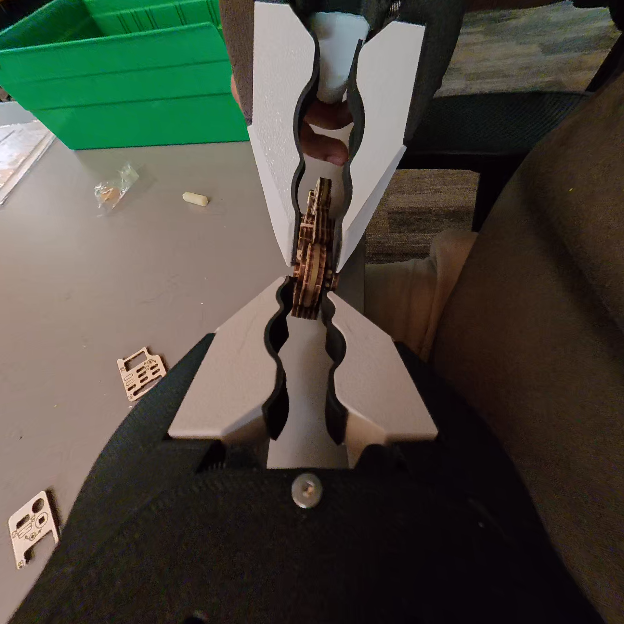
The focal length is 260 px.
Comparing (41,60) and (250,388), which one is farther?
(41,60)

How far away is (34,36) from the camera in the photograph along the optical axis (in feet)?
1.040

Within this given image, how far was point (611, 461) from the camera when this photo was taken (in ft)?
0.302

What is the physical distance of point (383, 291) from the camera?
11.21 inches

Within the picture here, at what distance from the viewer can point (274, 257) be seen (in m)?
0.225

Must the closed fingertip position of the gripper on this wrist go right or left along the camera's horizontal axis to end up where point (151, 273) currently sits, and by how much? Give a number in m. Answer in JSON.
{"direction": "left", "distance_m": 0.144}

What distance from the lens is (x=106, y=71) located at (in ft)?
0.857

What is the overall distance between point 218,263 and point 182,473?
198 mm

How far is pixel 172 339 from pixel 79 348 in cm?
7.7

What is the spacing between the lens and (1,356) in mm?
212

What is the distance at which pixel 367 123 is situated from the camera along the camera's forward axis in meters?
0.112

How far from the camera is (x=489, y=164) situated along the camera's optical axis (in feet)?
0.747

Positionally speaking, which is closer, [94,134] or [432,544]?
[432,544]

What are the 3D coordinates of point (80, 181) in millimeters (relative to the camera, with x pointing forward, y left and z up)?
(321, 283, 160)

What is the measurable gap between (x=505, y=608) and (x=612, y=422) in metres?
0.099

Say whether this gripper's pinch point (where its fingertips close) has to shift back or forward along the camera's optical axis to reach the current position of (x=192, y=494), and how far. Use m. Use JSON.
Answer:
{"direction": "back", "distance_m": 0.103}

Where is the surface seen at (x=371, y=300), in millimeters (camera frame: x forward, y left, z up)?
(282, -64, 12)

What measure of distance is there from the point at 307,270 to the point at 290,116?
0.066 meters

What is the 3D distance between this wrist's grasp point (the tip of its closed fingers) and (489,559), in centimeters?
12.6

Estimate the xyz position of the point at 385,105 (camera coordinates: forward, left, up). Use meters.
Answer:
(0.110, -0.031, 0.087)

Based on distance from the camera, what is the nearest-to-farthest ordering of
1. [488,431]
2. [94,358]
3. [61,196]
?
[488,431], [94,358], [61,196]

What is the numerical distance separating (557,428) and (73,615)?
15.2cm

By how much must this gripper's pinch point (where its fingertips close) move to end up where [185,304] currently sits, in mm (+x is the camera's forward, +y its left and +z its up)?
(61, 103, -8)

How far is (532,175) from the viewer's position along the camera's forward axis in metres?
0.149

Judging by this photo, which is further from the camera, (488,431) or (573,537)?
(573,537)

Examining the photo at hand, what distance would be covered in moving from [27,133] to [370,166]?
576 mm

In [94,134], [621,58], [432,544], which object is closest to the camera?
[432,544]
